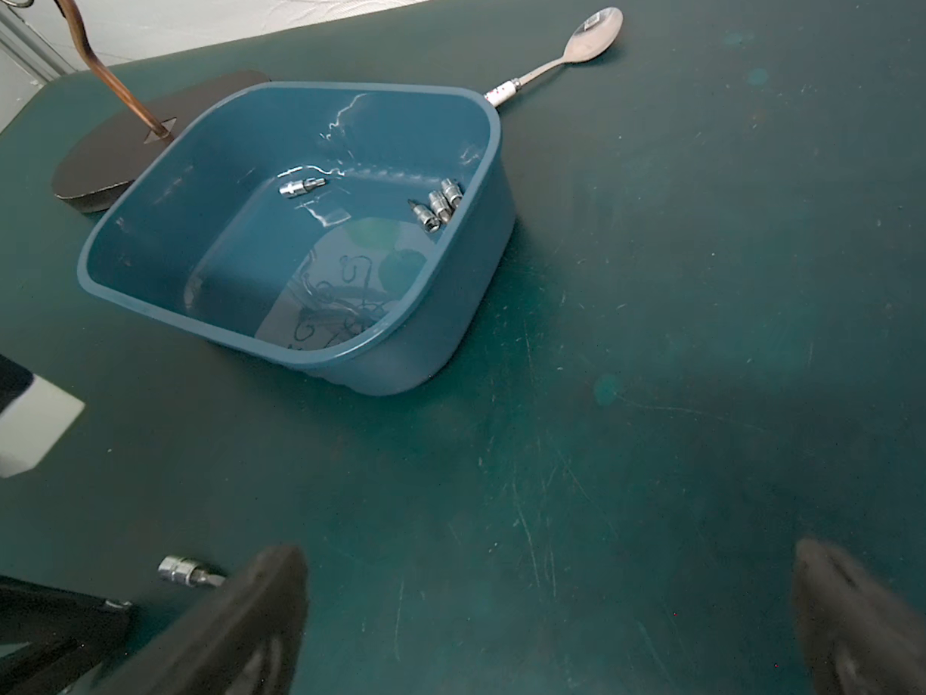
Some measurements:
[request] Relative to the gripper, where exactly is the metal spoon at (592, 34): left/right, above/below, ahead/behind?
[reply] Right 0.042 metres, then up 0.076 metres, then forward 0.369 metres
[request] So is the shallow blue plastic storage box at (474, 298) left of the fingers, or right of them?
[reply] Left
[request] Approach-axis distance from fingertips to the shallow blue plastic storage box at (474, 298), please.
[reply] About 0.182 metres
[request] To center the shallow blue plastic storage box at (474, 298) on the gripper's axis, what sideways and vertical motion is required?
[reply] Left 0.033 metres, then down 0.039 metres
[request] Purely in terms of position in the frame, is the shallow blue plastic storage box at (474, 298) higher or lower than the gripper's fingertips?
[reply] Higher
